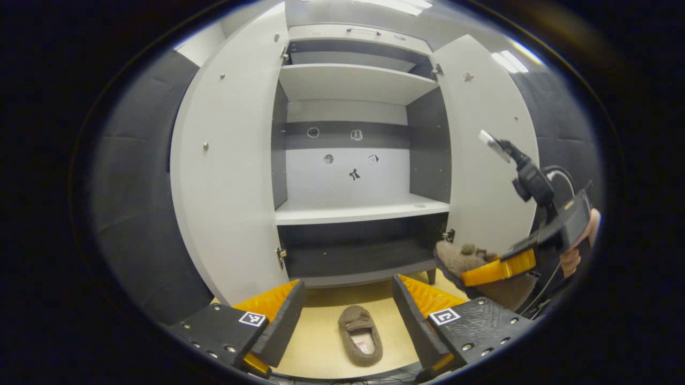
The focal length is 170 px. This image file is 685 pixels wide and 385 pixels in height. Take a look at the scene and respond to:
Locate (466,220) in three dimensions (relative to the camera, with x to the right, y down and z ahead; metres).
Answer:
(0.323, 0.075, 0.358)

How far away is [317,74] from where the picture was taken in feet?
1.211

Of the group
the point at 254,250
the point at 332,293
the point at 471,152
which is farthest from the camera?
the point at 332,293

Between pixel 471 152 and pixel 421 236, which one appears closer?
pixel 471 152

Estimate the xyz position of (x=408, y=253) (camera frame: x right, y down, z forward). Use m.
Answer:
(0.218, 0.225, 0.513)

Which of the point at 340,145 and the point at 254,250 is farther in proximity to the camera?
the point at 340,145

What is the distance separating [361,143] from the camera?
0.591 metres

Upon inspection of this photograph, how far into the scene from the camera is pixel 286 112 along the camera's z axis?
525 mm

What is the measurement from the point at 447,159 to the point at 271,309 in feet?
1.738

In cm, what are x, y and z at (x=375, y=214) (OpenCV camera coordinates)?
(7.5, 5.2, 38.3)

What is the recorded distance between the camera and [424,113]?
1.585 ft

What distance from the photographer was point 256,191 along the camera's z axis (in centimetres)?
26.0

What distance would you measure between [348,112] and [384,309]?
754mm

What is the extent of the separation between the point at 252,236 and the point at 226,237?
0.250 feet

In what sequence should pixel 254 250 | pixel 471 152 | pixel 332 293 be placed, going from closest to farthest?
pixel 254 250
pixel 471 152
pixel 332 293

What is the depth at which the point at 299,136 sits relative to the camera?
21.83 inches

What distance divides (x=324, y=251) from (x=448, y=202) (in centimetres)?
44.6

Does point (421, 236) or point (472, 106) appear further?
point (421, 236)

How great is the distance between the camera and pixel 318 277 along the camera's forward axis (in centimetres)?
41.8

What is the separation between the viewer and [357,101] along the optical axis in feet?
1.846

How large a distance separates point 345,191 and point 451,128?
42.6 centimetres

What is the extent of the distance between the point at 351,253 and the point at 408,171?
1.355ft

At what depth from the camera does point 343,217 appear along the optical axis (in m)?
0.374
